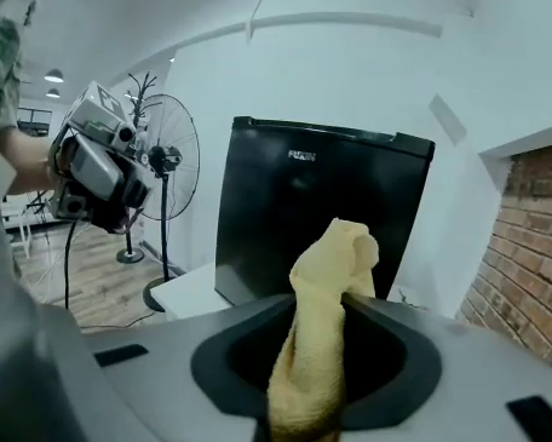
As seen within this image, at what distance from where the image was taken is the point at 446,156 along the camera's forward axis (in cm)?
59.2

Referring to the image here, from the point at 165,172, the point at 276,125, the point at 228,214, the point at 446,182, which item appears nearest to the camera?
the point at 276,125

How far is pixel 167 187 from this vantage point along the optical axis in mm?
1247

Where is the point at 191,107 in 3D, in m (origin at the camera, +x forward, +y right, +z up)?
(1.346, -0.736, 0.912)

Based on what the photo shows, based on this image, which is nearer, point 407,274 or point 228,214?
point 228,214

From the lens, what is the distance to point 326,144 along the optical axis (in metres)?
0.278

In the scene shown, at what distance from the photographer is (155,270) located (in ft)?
5.742

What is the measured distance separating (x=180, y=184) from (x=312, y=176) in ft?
4.827

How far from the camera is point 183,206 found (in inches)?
58.76

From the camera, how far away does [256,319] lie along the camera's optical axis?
0.078 m

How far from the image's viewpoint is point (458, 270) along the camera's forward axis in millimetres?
546

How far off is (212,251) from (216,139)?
804mm

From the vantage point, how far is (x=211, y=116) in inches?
49.05

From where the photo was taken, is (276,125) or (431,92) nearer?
(276,125)

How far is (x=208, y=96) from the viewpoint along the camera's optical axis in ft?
4.084

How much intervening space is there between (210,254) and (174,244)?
475 mm

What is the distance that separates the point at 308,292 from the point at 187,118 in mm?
1730

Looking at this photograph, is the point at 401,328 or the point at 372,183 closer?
the point at 401,328

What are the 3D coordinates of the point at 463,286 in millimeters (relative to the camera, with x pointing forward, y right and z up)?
(536, 816, -324)

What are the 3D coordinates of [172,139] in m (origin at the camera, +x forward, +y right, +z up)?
(1.482, -0.935, 0.683)

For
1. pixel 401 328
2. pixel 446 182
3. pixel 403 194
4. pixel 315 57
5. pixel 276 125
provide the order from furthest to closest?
pixel 315 57 → pixel 446 182 → pixel 276 125 → pixel 403 194 → pixel 401 328

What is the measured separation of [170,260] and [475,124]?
2373mm

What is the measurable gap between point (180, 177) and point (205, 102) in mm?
625
